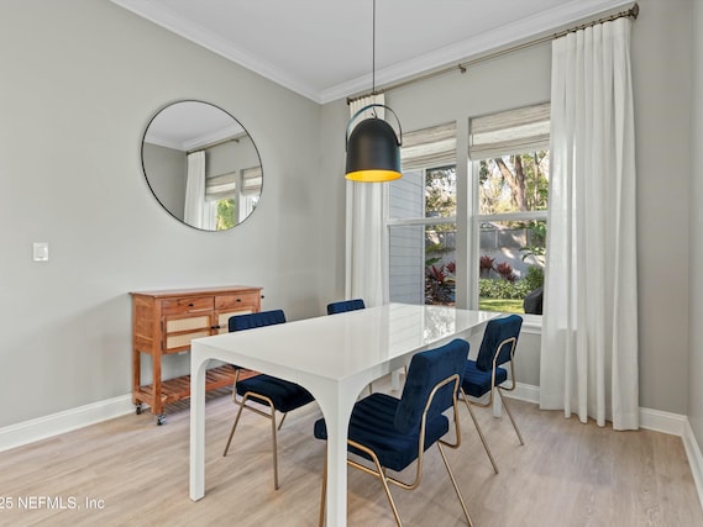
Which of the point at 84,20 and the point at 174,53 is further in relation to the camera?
the point at 174,53

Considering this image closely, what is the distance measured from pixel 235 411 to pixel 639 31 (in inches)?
149

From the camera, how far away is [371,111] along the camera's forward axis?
3.73m

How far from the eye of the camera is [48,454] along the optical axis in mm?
2204

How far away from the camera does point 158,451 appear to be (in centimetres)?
224

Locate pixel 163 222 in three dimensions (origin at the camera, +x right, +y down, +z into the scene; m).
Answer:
(-1.42, -0.31, 2.96)

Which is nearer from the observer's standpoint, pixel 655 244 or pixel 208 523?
pixel 208 523

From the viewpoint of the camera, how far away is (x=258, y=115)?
143 inches

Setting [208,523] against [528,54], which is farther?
[528,54]

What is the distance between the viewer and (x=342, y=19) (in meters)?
2.90

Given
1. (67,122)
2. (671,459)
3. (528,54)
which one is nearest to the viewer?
(671,459)

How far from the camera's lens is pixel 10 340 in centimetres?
229

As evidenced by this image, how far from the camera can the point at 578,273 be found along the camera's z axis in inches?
103

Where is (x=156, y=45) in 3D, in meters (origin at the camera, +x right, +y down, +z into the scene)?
(-1.44, -1.62, 2.89)

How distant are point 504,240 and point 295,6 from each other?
2409mm

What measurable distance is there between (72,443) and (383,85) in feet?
12.1

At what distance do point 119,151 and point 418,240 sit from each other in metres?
2.55

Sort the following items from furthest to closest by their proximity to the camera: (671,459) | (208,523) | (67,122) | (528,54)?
(528,54) > (67,122) > (671,459) > (208,523)

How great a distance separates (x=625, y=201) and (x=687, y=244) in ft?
1.42

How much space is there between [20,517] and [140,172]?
210 cm

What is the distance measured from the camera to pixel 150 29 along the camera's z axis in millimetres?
2850

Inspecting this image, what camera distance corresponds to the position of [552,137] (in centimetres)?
272

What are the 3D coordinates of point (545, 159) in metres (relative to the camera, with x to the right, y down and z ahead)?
(1.54, -0.82, 2.99)
